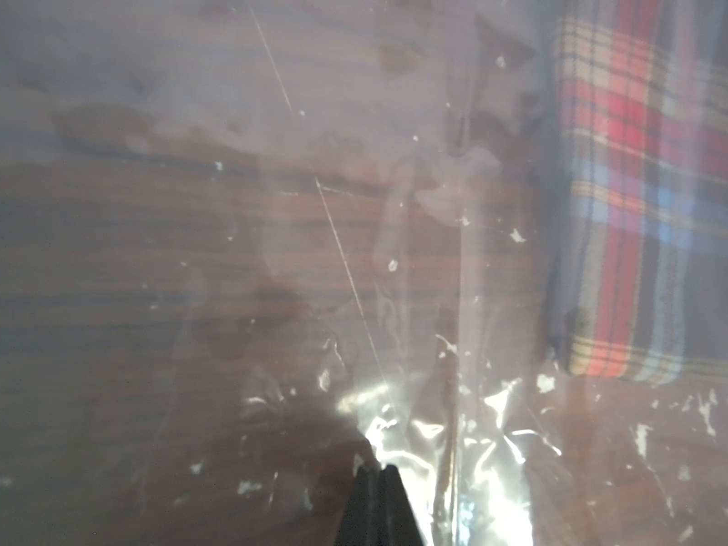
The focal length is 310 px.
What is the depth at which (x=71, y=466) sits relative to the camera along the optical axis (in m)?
0.072

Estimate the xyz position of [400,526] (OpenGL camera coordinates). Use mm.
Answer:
(7, -48, -59)

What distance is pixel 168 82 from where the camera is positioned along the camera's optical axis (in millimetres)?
88

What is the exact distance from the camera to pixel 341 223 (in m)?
0.099

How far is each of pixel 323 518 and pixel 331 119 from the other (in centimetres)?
11.6

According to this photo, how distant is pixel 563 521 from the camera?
117mm

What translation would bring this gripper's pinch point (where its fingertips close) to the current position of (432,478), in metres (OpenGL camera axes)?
(0.021, -0.010, -0.009)

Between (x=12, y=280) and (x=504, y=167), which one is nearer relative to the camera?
(x=12, y=280)

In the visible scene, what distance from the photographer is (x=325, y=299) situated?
0.095 metres

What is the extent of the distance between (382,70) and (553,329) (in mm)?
113

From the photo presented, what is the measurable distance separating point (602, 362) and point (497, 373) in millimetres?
39

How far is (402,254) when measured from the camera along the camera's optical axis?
0.343 ft

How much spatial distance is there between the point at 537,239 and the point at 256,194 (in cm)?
10.7

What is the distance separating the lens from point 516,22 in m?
0.126

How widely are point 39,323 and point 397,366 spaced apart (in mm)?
93

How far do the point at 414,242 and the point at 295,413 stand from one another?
0.064 meters

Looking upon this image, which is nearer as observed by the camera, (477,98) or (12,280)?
(12,280)

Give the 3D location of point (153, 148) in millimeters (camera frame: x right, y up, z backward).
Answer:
(-56, 31, -85)

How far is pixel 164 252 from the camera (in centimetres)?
8.3

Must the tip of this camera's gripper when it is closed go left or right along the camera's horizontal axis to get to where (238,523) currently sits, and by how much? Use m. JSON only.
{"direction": "left", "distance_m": 0.037}

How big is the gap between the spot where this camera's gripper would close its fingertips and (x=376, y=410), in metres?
0.015

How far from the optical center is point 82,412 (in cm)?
7.4

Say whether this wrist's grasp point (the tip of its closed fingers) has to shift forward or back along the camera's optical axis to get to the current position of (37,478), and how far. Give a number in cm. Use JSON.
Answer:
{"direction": "back", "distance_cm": 2.2}

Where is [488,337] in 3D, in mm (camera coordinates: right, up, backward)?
(47, -23, -112)

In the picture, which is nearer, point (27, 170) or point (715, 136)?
point (27, 170)
